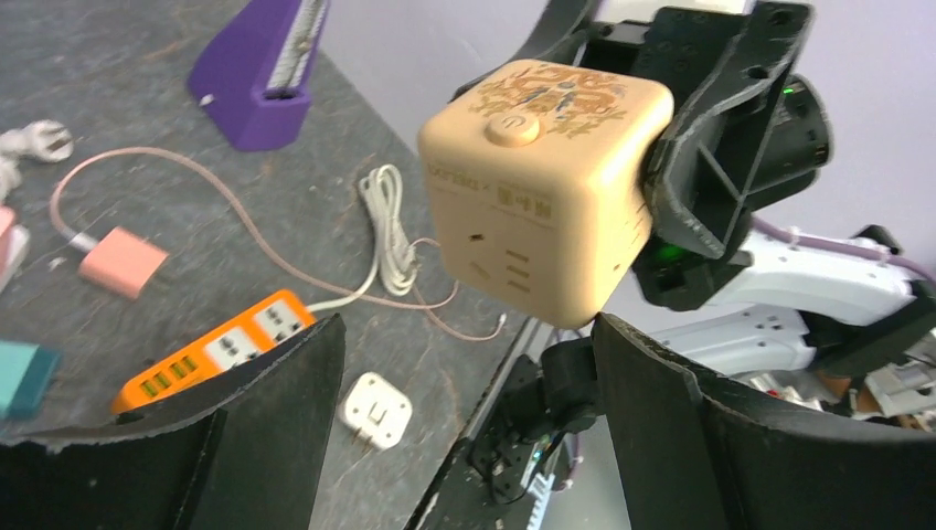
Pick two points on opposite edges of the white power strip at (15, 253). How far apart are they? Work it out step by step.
Physical size: about 3.8 cm
Edges: (9, 280), (22, 226)
Apparent size = sqrt((22 - 9)^2 + (280 - 226)^2) = 56 px
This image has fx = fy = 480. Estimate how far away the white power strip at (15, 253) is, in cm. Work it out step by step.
Distance from the camera = focal length * physical size / apparent size = 480 * 3.8 / 56 = 32.6 cm
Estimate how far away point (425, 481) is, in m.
0.468
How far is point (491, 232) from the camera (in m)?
0.134
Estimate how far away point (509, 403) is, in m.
0.572
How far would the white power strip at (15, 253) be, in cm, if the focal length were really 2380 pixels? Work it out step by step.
Distance from the camera = focal length * physical size / apparent size = 2380 * 3.8 / 56 = 161.5 cm
